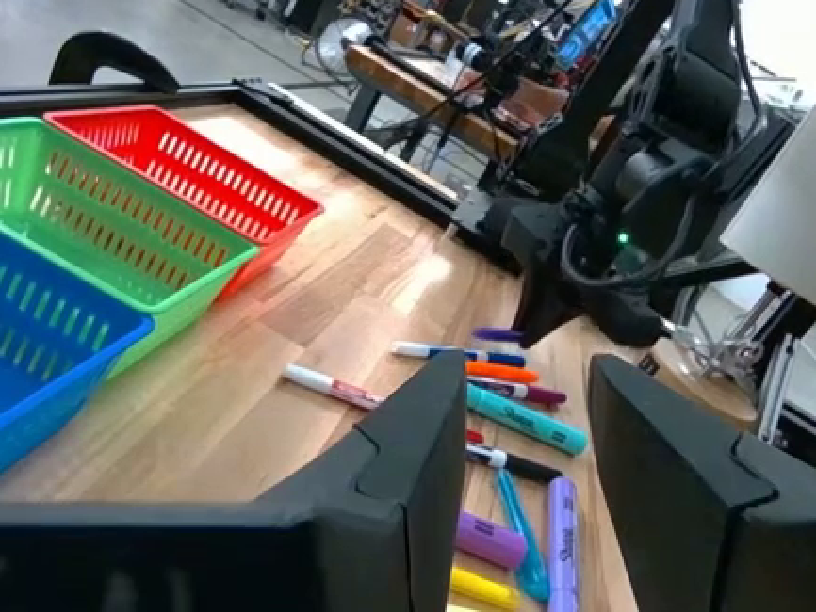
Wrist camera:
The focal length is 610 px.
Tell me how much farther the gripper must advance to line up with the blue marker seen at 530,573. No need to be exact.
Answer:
16 centimeters
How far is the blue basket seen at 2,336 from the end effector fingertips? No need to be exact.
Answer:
27 centimeters
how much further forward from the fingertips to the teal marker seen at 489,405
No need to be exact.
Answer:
29 centimeters
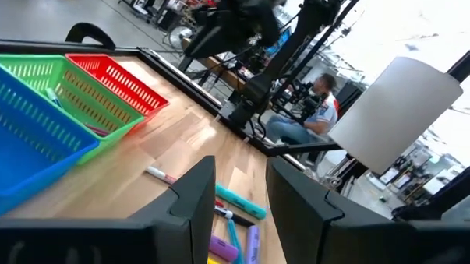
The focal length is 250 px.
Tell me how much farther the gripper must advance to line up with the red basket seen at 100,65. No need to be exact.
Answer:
38 centimeters
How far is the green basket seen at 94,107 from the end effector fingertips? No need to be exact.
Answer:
34 centimeters
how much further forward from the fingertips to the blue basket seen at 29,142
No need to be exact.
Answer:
16 centimeters
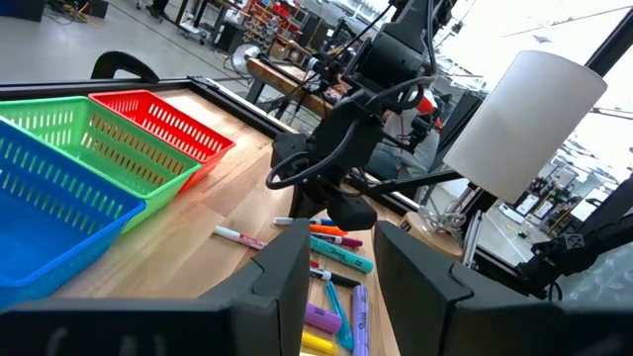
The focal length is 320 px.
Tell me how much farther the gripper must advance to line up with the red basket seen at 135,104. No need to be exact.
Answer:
36 centimeters
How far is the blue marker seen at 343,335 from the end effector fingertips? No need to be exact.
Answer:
26 centimeters
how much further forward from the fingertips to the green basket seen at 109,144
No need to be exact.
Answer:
26 centimeters
